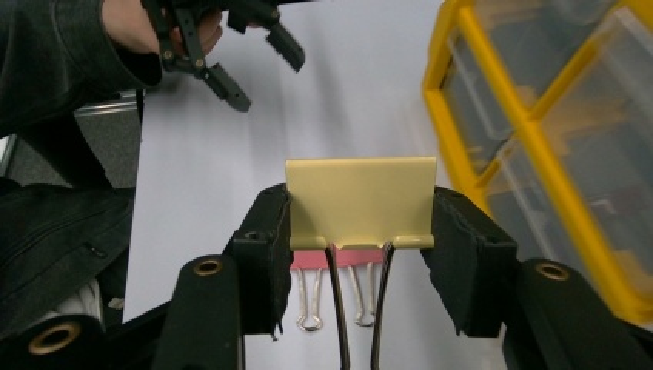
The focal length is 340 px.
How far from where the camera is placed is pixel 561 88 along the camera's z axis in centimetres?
19.1

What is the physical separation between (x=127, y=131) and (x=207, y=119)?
2.811 ft

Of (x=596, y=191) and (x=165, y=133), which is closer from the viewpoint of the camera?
(x=596, y=191)

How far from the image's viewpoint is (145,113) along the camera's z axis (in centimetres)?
38.1

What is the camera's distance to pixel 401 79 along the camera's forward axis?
0.40 metres

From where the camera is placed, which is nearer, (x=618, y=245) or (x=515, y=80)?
(x=618, y=245)

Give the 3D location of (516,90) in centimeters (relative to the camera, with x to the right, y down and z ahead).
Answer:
(13.2, -6.6, 23.2)

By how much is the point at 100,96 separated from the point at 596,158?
1.409ft

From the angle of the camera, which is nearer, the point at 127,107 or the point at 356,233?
the point at 356,233

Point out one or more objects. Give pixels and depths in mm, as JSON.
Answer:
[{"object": "yellow binder clip", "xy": [362, 202], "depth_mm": 79}]

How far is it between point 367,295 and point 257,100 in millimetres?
246

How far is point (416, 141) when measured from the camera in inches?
14.16

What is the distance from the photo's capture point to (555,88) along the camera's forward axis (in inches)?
7.63

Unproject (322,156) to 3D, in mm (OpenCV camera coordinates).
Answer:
(-4, -30, 354)

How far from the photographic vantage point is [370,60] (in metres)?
0.42

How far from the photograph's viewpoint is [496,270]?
66 mm

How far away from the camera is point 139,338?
6.2 cm

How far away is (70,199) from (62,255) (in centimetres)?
8.4
